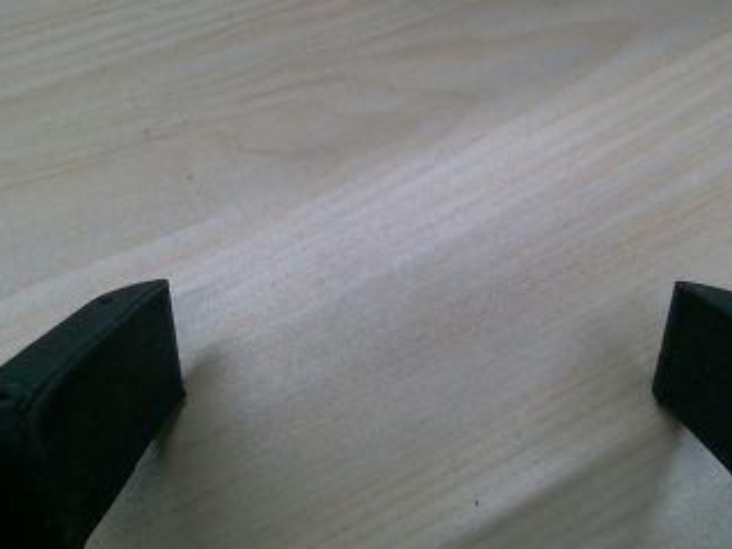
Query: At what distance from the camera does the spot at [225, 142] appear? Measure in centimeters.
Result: 12.8 cm
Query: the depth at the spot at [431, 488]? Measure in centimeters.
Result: 9.3 cm
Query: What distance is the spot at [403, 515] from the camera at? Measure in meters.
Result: 0.091 m
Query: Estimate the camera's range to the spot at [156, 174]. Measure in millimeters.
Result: 124 mm
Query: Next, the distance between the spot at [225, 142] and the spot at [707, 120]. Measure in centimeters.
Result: 12.7 cm
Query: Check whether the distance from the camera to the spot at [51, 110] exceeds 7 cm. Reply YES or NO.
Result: YES
